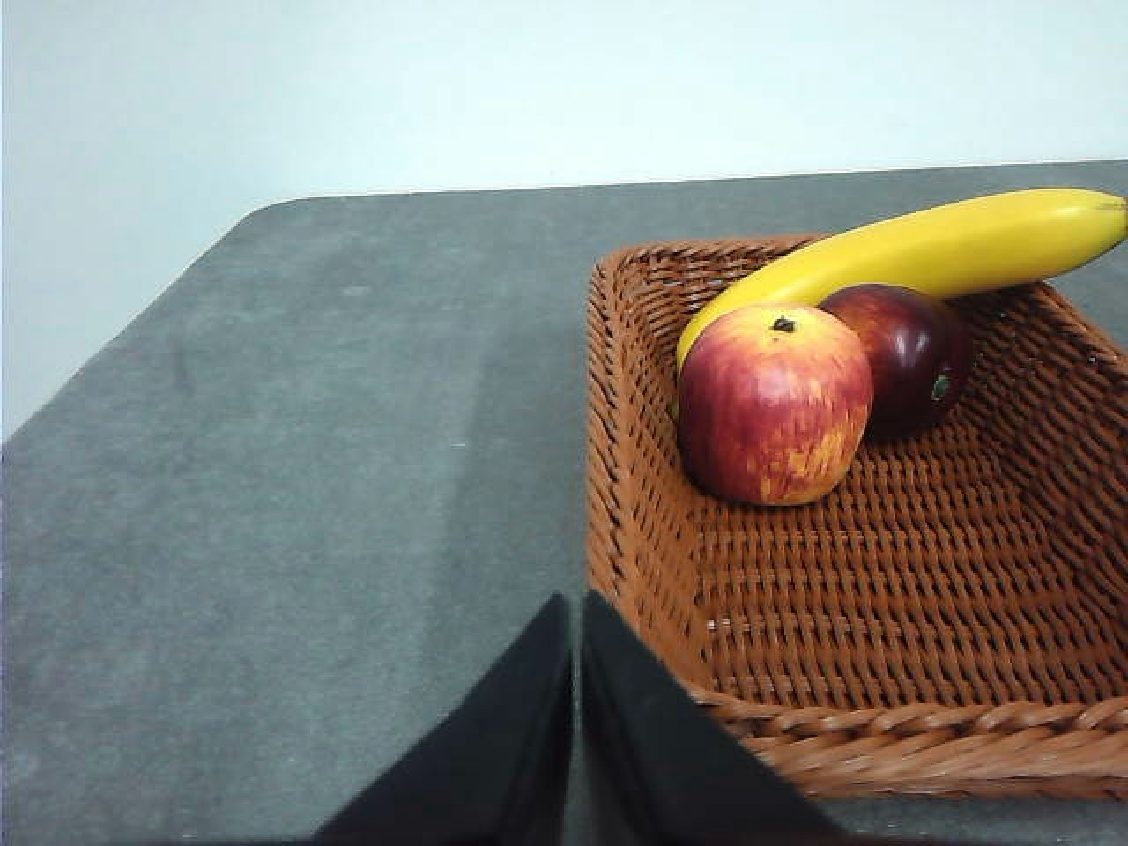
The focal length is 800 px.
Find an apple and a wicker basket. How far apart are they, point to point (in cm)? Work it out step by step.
Apple: pixel (772, 383), depth: about 27.2 cm
Wicker basket: pixel (913, 633), depth: about 25.7 cm
Offset in the image plane: about 9.1 cm
Depth offset = 27.2 - 25.7 = 1.5 cm
Total distance = sqrt(offset in the image plane^2 + depth offset^2) = sqrt(9.1^2 + 1.5^2) = 9.2 cm
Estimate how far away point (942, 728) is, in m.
0.180
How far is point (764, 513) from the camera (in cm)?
30.7
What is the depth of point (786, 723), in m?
0.177
